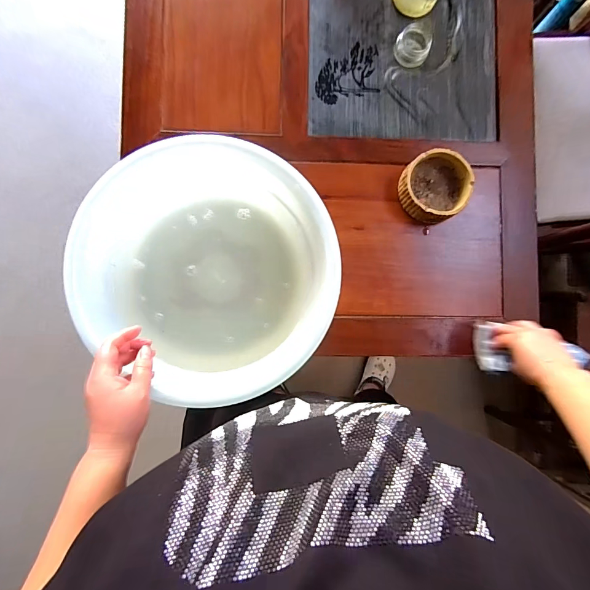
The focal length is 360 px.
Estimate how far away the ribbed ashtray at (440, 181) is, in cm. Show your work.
Endpoints: (397, 186), (474, 186)
Real size ≈ 14.1 cm
Apparent size = 474 − 397 = 77 px
Distance from the camera = focal length × real size / apparent size = 360 × 14.1 / 77 = 65.9 cm
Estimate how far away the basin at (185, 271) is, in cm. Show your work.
Endpoints: (63, 271), (342, 271)
Real size ≈ 43.1 cm
Apparent size = 342 − 63 = 279 px
Distance from the camera = focal length × real size / apparent size = 360 × 43.1 / 279 = 55.6 cm
